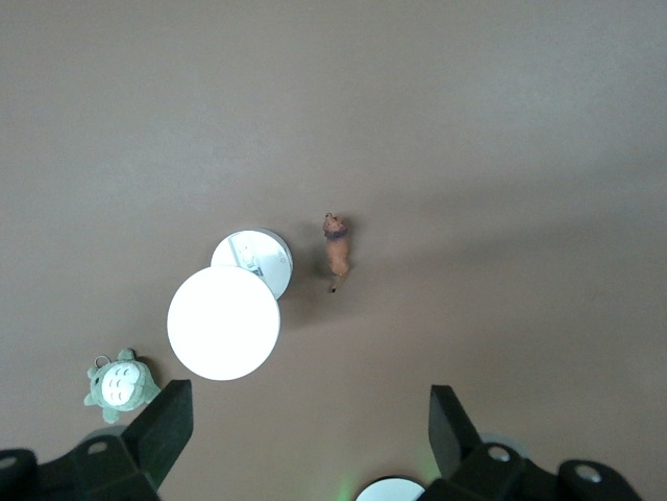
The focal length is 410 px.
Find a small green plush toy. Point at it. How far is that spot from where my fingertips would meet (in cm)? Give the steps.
Where the fingertips would meet: at (311, 407), depth ≈ 16.4 cm
Small green plush toy: at (123, 385), depth ≈ 59.9 cm
Ahead = object depth − fingertip depth = 59.9 − 16.4 = 43.5 cm
Right of the fingertips ≈ -30.8 cm
Down from the fingertips ≈ 13.3 cm
Straight-line distance = √(ahead² + right² + down²) = √(43.5² + (-30.8)² + 13.3²) = 54.9 cm
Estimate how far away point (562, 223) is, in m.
0.621
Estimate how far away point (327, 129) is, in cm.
58.8
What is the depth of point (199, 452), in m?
0.693
